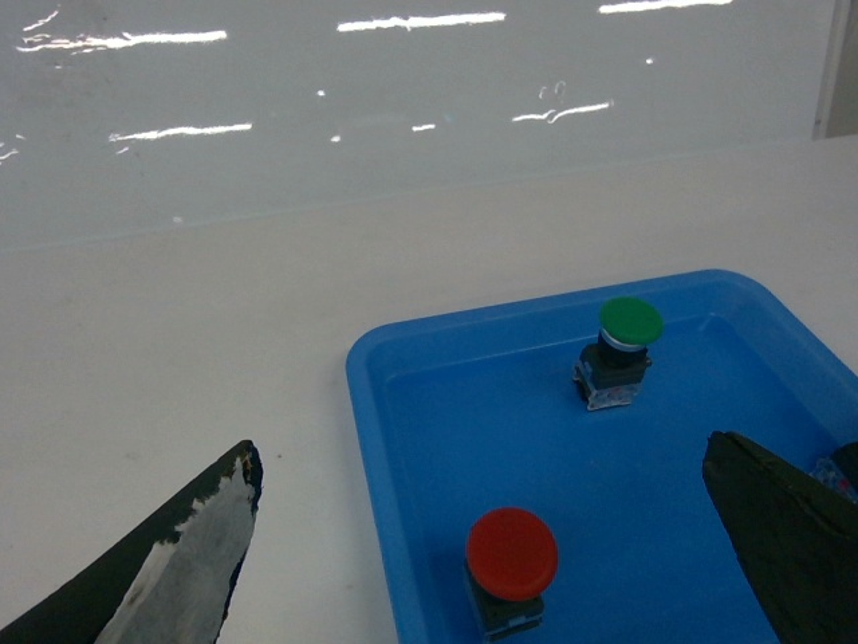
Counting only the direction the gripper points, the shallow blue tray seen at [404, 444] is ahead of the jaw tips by 0.185 metres.
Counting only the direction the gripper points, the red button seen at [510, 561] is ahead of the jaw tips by 0.068 metres.
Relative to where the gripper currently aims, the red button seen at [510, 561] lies 0.018 metres to the right and 0.119 metres down.
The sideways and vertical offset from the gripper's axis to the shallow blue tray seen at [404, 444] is 0.032 metres to the left and 0.161 metres down.
